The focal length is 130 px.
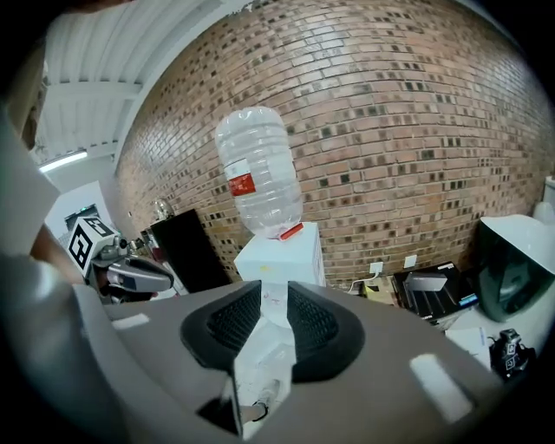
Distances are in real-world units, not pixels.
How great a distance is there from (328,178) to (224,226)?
2.702 feet

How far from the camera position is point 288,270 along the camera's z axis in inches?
15.84

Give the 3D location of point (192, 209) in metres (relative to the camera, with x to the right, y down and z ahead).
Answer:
(-0.699, -0.073, 1.019)

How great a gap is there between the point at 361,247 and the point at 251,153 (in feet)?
2.588

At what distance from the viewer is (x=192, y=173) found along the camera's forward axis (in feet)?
2.982

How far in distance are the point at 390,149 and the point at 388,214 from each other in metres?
0.340

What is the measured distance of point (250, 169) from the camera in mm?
352

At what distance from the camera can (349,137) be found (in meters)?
0.521

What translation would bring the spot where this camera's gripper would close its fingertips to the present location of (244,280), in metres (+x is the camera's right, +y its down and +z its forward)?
(-0.117, 0.208, 0.405)

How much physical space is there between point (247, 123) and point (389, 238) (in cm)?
90.1

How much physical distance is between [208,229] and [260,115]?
1.027 metres

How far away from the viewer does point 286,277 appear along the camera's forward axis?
41.7 centimetres

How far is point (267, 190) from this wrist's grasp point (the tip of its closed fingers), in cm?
30.0

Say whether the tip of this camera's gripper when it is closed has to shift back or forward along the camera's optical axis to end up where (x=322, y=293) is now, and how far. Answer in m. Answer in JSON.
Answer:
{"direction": "back", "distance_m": 0.023}

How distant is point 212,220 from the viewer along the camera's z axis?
1030 millimetres

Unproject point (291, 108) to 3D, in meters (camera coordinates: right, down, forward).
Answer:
(0.086, -0.550, 0.548)

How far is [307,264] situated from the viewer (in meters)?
0.373

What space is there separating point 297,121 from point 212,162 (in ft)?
1.962

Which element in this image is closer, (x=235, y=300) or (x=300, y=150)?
(x=235, y=300)

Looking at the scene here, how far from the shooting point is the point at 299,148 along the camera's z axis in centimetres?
62.2

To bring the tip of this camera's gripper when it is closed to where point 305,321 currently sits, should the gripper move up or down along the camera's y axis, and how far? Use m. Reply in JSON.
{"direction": "down", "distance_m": 0.021}

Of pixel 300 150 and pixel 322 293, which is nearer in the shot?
pixel 322 293

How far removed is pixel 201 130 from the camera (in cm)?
74.2

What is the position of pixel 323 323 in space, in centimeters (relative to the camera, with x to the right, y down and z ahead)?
(2.9, 6.2, 6.3)

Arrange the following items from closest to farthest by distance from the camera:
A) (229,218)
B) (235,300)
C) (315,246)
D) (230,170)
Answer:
(235,300) < (230,170) < (315,246) < (229,218)

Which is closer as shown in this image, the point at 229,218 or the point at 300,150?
the point at 300,150

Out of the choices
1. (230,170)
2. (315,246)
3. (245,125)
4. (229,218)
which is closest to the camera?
(245,125)
